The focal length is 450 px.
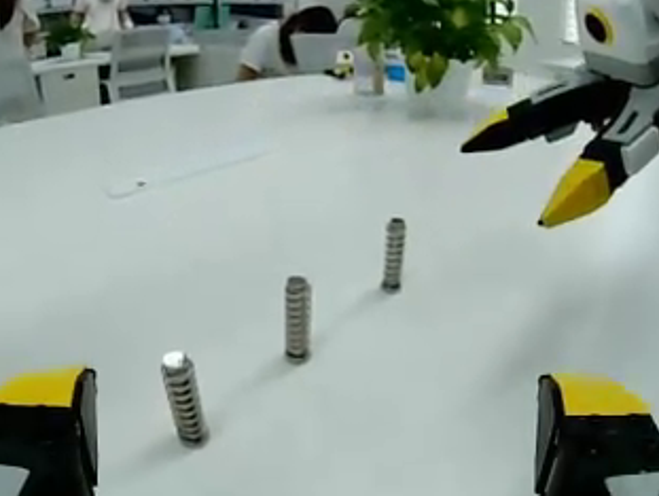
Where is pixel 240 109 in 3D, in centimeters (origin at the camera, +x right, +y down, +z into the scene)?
(-20.6, -31.4, 97.9)

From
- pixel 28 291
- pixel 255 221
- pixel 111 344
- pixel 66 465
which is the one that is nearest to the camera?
pixel 66 465

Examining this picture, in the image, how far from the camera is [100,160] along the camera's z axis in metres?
0.63

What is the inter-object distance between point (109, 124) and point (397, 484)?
907 mm

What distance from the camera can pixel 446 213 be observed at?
1.568 ft

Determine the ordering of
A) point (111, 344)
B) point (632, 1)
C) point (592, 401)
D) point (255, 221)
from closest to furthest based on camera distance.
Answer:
point (592, 401) → point (632, 1) → point (111, 344) → point (255, 221)

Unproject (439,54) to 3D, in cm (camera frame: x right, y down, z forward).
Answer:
(22.9, -39.1, 83.8)

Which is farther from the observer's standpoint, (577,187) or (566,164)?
(566,164)

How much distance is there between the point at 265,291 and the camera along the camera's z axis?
34.6cm

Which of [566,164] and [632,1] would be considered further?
[566,164]

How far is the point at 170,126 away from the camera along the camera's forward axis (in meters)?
0.82

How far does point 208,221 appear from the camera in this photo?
449 mm

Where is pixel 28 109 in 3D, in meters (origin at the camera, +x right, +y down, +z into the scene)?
(-1.245, -0.512, 1.479)

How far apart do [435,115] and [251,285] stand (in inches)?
28.38

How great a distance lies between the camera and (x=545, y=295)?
1.093ft

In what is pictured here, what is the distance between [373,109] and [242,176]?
20.00 inches

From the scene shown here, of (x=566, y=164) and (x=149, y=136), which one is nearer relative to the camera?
(x=566, y=164)

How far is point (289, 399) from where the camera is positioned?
0.25 metres

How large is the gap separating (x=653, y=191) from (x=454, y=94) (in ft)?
1.71

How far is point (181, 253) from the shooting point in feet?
1.28

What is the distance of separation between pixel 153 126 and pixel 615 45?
2.686ft

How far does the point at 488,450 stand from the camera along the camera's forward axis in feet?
0.69

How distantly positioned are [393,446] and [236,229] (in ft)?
0.91
